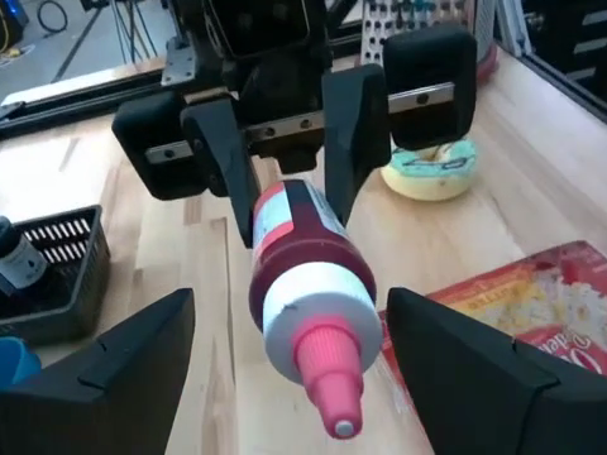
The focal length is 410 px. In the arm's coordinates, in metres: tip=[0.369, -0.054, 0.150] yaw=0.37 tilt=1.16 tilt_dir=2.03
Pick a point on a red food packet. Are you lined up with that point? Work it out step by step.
Red food packet: pixel (560, 298)
Where the gripper would land if it went straight down: (294, 303)
Error right in the picture ≈ 0.151 m
Error up in the picture ≈ 0.085 m
Picture right, in the arm's axes = (cos(yaw), sin(yaw)) = (cos(0.37), sin(0.37)) = (0.932, 0.362)
Picture up, in the arm's axes = (-sin(yaw), cos(yaw)) = (-0.362, 0.932)
Move = error right × picture right + error up × picture up = 0.151 × (0.932, 0.362) + 0.085 × (-0.362, 0.932) = (0.110, 0.134) m
New position = tip + move = (0.369, -0.054) + (0.110, 0.134) = (0.479, 0.080) m
Distance to move = √(0.110² + 0.134²) = 0.173 m
Lined up (within 0.02 m)? 0.173 ≥ 0.02, so no
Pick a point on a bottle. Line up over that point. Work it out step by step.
Bottle: pixel (312, 285)
Where the gripper would land if it went straight down: (294, 303)
Error right in the picture ≈ 0.006 m
Error up in the picture ≈ -0.010 m (measured in the arm's xy plane; from this camera angle, the point appears above the landing spot)
Picture right, in the arm's axes = (cos(yaw), sin(yaw)) = (cos(0.37), sin(0.37)) = (0.932, 0.362)
Picture up, in the arm's axes = (-sin(yaw), cos(yaw)) = (-0.362, 0.932)
Move = error right × picture right + error up × picture up = 0.006 × (0.932, 0.362) + (-0.010) × (-0.362, 0.932) = (0.009, -0.007) m
New position = tip + move = (0.369, -0.054) + (0.009, -0.007) = (0.378, -0.061) m
Distance to move = √(0.009² + (-0.007)²) = 0.011 m
Lined up before the move (within 0.02 m)? 0.011 < 0.02, so yes
